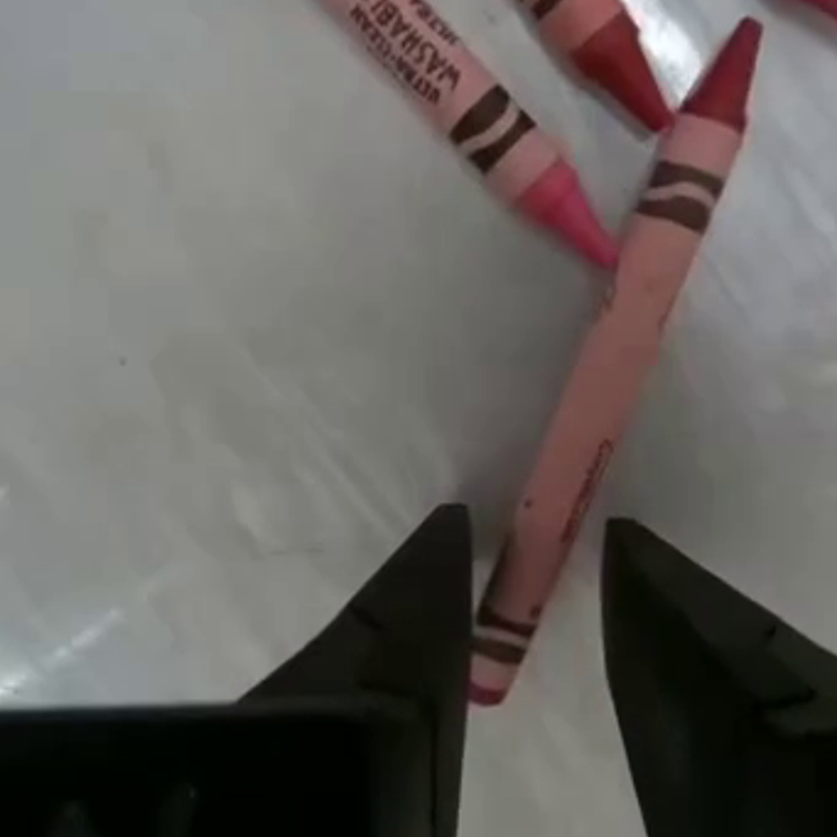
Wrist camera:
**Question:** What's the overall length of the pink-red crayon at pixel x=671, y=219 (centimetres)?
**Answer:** 9.8 centimetres

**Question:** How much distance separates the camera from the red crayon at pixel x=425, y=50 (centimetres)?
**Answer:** 10.0 centimetres

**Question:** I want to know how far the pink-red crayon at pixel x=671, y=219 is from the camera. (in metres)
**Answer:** 0.100 metres

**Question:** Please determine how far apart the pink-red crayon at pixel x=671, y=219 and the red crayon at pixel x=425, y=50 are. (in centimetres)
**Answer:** 3.8 centimetres

